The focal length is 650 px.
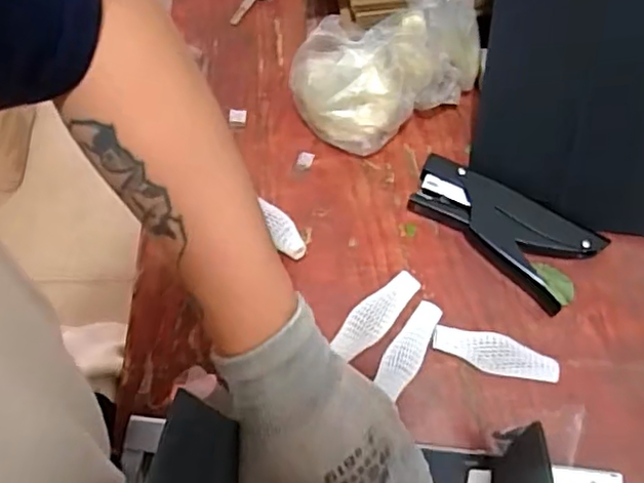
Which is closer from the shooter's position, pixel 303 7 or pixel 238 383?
pixel 238 383

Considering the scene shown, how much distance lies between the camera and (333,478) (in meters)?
0.348

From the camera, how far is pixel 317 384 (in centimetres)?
35.3

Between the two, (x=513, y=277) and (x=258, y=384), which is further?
(x=513, y=277)

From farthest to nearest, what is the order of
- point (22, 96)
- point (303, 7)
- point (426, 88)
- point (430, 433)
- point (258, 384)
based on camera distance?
1. point (303, 7)
2. point (426, 88)
3. point (430, 433)
4. point (258, 384)
5. point (22, 96)

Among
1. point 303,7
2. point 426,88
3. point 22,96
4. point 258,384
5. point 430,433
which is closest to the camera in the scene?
point 22,96

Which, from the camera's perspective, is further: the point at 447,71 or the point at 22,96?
the point at 447,71

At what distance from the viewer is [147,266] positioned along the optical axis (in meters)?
0.540

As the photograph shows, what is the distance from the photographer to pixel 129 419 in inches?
18.68

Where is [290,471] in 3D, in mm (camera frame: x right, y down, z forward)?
(-16, 120, 350)

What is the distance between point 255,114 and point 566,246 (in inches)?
11.44

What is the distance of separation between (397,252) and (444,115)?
13.7cm

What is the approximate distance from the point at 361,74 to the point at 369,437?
0.268 meters

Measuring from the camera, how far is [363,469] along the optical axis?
354 millimetres

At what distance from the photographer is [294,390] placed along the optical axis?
1.138 feet

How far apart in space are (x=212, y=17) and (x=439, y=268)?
336mm

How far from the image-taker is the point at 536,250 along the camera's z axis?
0.507m

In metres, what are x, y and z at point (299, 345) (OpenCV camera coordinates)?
(-0.011, 0.054, 0.349)

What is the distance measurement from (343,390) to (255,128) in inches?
11.64

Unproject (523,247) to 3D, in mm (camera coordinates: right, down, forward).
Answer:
(159, 4, 505)

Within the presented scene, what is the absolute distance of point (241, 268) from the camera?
33.7cm

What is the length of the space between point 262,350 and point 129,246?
3.767ft

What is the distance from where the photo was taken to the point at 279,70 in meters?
0.598
